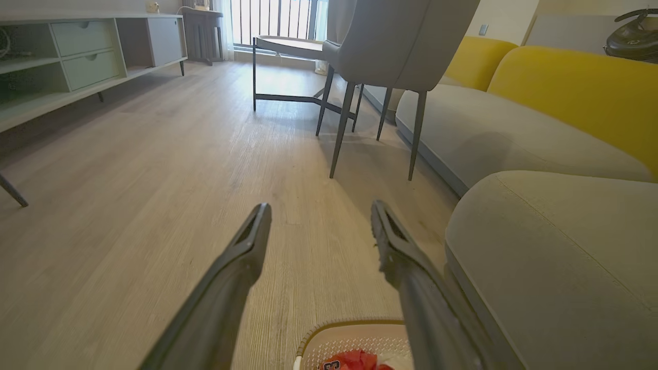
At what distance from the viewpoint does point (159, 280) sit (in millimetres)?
616

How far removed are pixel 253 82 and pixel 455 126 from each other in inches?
50.70

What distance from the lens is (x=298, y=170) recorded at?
1155mm

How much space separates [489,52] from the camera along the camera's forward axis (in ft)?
5.949

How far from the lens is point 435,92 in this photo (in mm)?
1402

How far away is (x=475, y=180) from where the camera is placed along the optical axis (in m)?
0.965

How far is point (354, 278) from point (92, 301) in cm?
62.6

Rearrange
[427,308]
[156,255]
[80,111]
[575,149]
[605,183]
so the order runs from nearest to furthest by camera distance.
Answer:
[427,308], [605,183], [156,255], [575,149], [80,111]

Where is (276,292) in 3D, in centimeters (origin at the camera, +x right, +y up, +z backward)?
(-12.8, -29.1, -62.8)

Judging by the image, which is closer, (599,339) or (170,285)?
(599,339)

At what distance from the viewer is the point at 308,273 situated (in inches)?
26.94

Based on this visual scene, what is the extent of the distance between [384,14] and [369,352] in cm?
93.0

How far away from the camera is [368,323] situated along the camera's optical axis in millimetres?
445

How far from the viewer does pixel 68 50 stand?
3.610 ft

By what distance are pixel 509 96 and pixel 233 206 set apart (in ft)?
5.857

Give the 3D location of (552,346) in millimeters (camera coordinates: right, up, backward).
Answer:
(374, -283, -394)

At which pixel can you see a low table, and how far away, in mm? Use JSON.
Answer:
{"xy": [288, 49], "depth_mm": 1372}

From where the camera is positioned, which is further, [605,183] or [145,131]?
[145,131]
